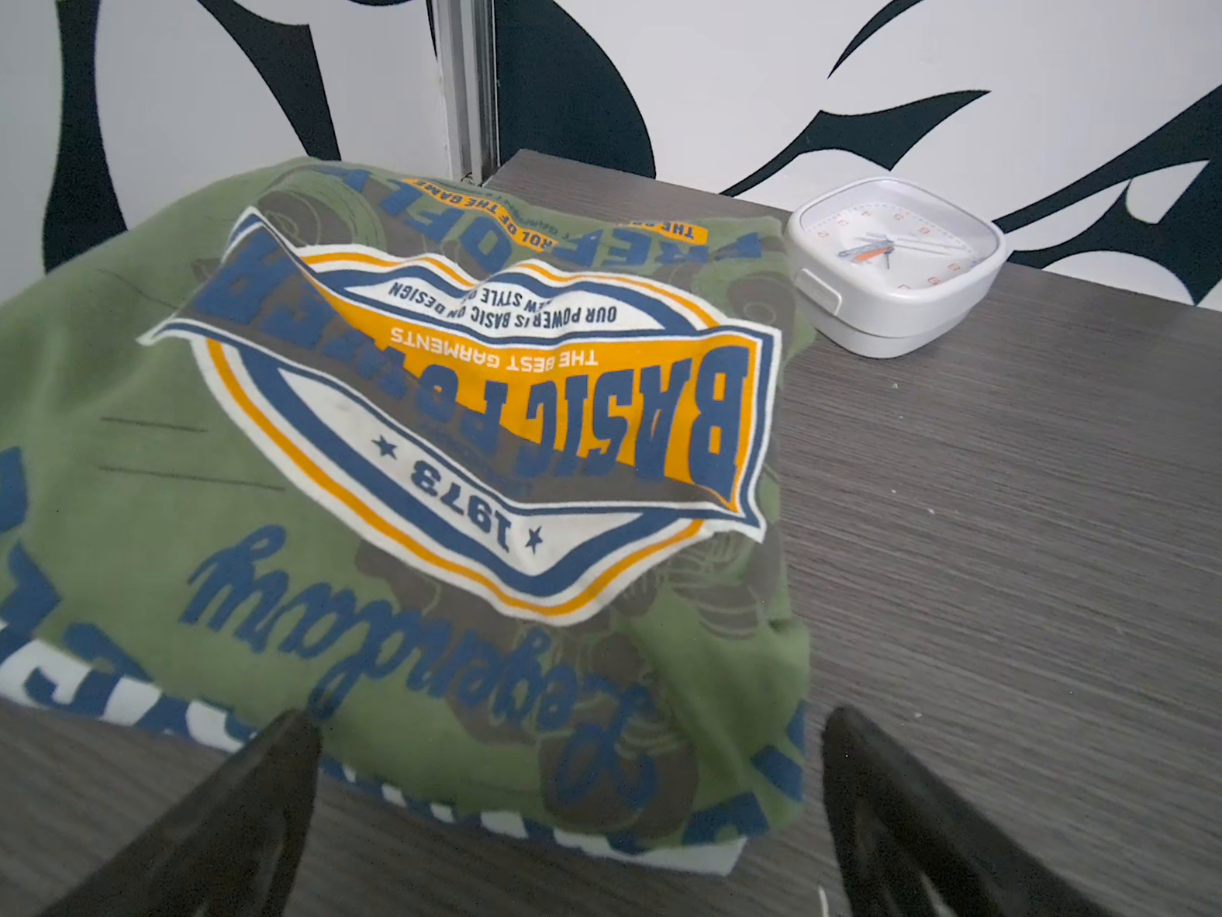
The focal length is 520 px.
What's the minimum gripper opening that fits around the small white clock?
3.9 inches
